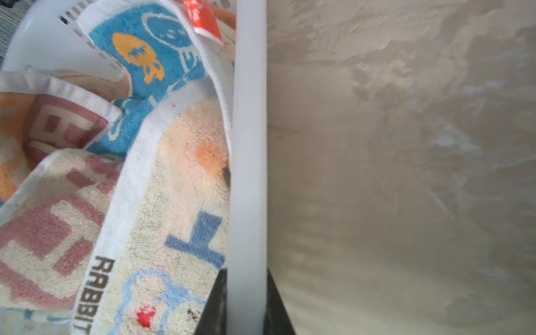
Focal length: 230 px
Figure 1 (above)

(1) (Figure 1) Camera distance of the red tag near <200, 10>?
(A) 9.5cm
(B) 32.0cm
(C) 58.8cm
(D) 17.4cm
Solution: A
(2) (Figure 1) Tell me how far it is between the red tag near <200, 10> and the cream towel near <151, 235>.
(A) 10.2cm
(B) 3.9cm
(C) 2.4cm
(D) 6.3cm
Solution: A
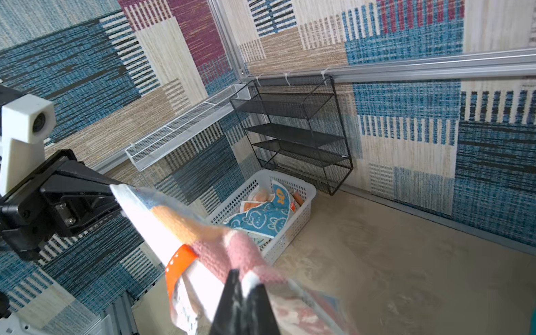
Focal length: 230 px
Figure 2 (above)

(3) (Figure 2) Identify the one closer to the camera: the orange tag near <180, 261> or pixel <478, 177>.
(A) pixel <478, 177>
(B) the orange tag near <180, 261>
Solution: B
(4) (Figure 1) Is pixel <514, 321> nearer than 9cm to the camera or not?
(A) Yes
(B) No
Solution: B
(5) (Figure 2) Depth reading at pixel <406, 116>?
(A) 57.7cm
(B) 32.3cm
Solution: A
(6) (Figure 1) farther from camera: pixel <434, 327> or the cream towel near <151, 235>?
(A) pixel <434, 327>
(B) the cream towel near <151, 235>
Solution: A
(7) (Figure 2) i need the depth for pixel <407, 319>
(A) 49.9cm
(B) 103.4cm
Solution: A
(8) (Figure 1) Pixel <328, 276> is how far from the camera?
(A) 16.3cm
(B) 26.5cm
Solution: A
